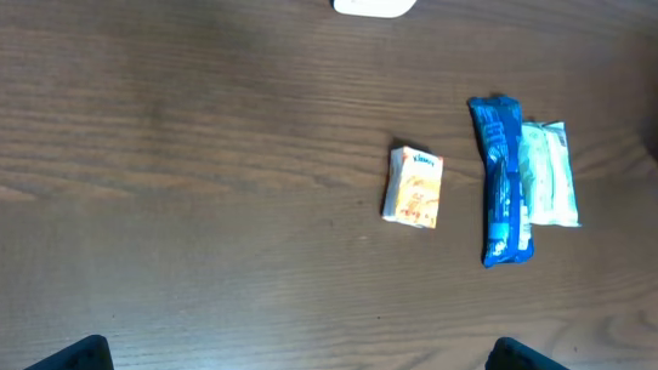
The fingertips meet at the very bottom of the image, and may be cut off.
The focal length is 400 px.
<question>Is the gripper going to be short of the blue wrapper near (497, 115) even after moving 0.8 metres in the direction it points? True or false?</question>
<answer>false</answer>
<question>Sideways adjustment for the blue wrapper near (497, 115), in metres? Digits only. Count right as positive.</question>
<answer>0.227</answer>
